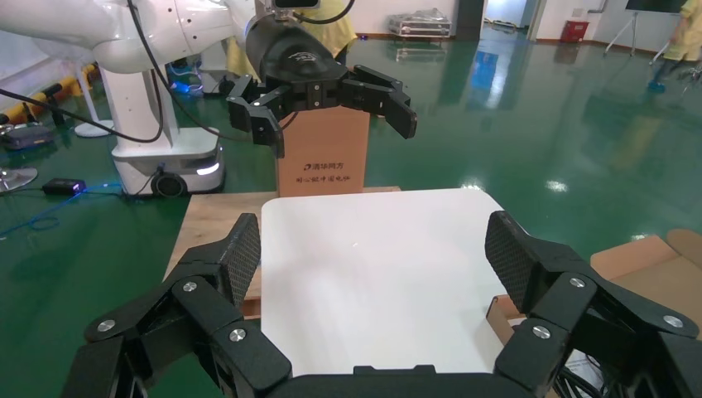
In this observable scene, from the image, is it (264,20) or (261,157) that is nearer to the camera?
(264,20)

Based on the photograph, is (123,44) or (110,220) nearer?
(123,44)

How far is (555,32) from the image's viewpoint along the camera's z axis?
22.343ft

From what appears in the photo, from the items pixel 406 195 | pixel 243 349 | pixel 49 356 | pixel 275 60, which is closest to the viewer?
pixel 243 349

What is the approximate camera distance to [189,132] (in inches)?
92.70

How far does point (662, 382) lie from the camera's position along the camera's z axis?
78 mm

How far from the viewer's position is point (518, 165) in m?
2.75

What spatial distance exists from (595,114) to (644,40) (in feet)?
13.26

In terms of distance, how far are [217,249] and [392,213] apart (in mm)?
737

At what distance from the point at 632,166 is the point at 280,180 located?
2729 mm

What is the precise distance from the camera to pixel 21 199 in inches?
85.71

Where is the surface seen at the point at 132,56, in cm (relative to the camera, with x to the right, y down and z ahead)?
(-31.9, -21.1, 51.6)

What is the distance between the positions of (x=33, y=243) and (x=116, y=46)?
1910mm

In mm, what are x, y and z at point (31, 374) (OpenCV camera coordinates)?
(-1105, 588, 1233)

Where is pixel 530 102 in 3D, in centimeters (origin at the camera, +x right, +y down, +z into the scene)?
(195.1, -111.0, 396.1)

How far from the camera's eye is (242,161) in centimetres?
260.2

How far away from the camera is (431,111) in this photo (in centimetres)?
374.2

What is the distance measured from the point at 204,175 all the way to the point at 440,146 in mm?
1871

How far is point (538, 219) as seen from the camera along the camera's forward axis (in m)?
2.19

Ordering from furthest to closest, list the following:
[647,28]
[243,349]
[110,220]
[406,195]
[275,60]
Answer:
[647,28]
[110,220]
[406,195]
[275,60]
[243,349]

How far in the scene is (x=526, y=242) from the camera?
12.2 cm

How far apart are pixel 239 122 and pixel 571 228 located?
2.30 metres

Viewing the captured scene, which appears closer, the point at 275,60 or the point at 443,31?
the point at 275,60
